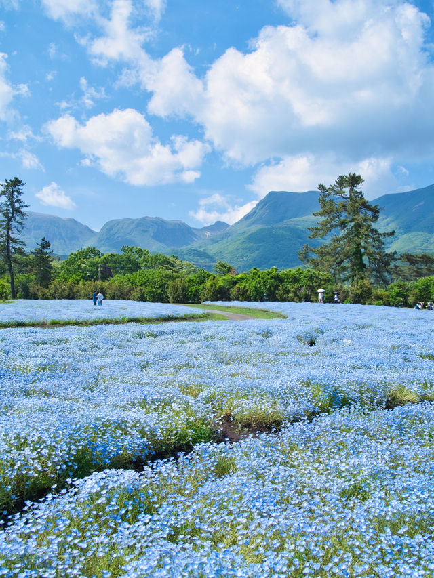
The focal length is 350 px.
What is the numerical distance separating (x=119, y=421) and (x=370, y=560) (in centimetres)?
378

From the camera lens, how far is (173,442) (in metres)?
5.49

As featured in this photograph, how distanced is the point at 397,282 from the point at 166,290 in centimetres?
3369

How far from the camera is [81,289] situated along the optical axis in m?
42.0

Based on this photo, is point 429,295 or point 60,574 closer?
point 60,574

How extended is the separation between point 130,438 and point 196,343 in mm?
7684

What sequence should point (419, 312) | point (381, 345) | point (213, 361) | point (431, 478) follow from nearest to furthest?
point (431, 478), point (213, 361), point (381, 345), point (419, 312)

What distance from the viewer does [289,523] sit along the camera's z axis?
3361 mm

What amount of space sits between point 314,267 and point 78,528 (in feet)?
180

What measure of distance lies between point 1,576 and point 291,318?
2041cm

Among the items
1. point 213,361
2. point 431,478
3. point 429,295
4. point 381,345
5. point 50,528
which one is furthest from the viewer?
point 429,295

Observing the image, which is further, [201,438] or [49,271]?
[49,271]

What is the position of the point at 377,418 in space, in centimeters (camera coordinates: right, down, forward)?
(284, 229, 619)

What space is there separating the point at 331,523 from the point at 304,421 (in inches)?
128

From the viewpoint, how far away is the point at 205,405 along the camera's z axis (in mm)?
6594

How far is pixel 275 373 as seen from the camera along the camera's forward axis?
8.64m

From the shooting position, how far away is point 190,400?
6.77 meters

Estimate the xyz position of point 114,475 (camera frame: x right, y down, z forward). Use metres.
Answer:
(-1.21, 2.20, 4.12)

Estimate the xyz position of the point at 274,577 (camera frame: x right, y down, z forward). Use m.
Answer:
(0.43, 2.18, 2.64)

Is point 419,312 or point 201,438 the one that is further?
point 419,312

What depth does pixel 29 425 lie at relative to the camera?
194 inches

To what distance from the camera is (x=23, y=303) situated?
29547 millimetres

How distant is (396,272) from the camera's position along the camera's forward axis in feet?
187
